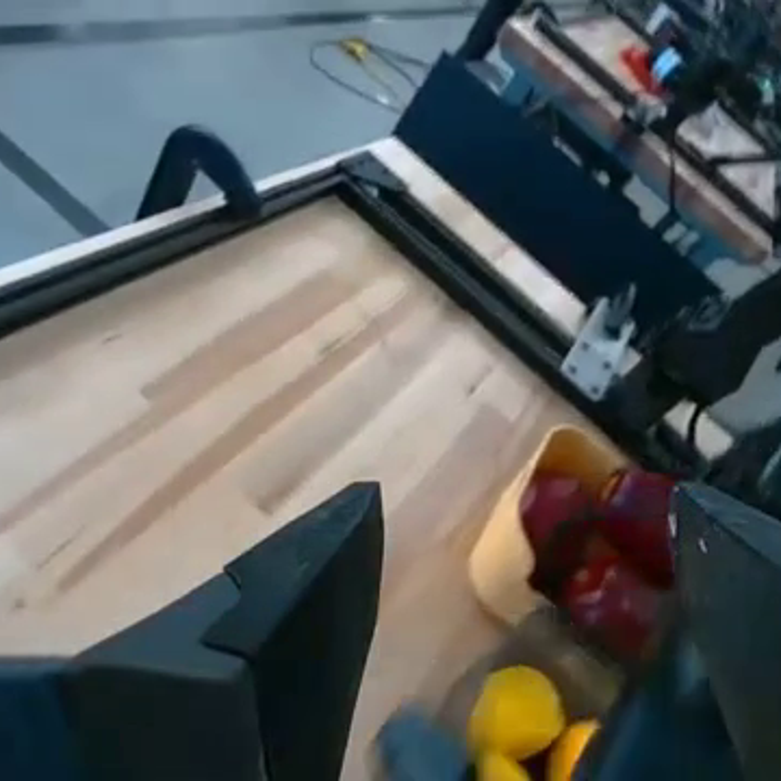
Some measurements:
| measured fingertip distance to the lemon at (x=517, y=714) (millimetres) | 318 |
